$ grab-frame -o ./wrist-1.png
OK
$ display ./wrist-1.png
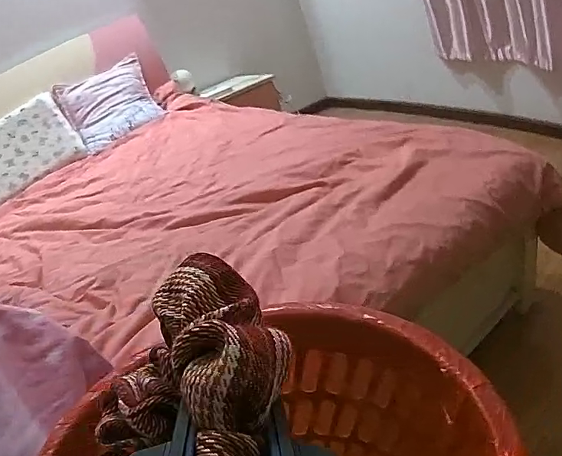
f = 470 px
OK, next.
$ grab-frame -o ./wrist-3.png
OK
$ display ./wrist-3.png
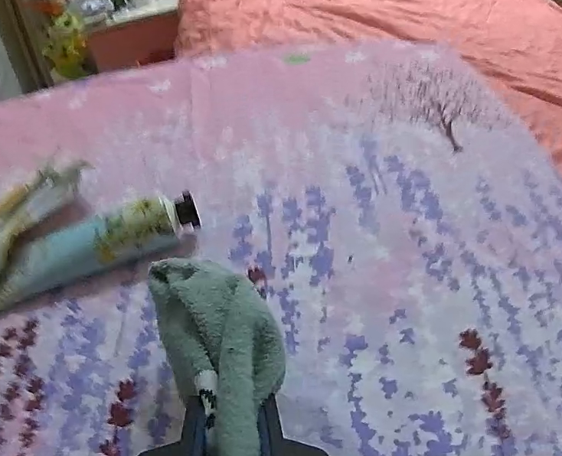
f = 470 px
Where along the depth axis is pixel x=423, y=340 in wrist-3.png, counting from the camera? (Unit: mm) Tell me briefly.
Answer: Roughly 162 mm from the viewpoint.
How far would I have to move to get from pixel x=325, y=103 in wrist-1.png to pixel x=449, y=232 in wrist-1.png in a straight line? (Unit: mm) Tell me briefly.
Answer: roughly 2495 mm
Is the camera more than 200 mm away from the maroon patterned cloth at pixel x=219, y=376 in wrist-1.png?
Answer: no
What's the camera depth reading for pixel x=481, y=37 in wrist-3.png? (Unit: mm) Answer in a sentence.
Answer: It's 1185 mm away.
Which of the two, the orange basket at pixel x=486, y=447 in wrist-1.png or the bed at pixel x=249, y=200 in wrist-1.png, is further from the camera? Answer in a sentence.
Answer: The bed is further away.
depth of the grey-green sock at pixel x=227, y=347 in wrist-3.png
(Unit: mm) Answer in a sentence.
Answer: It's 110 mm away.
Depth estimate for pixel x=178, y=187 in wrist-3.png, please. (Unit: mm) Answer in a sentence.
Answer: It's about 247 mm away.
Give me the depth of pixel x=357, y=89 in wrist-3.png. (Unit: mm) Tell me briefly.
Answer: 323 mm or so.
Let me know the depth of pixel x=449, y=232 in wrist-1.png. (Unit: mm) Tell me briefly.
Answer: Around 779 mm.
